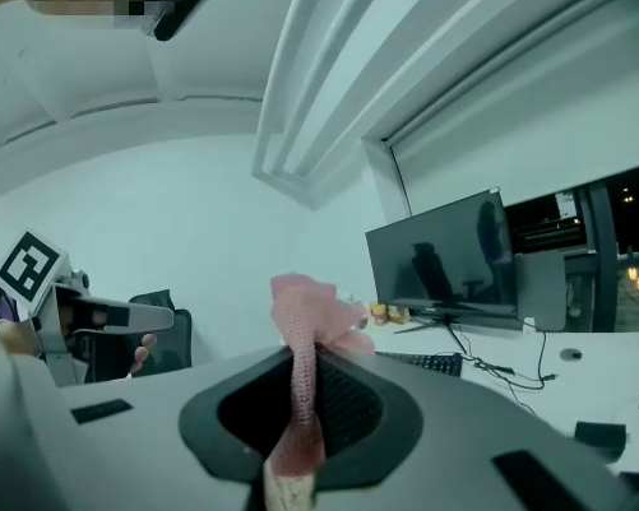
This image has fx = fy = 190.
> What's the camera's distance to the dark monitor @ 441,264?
615 mm or so.
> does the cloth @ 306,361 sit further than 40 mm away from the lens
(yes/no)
yes
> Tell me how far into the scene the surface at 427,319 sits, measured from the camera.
I'd estimate 806 mm.
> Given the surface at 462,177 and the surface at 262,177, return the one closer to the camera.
It's the surface at 462,177.
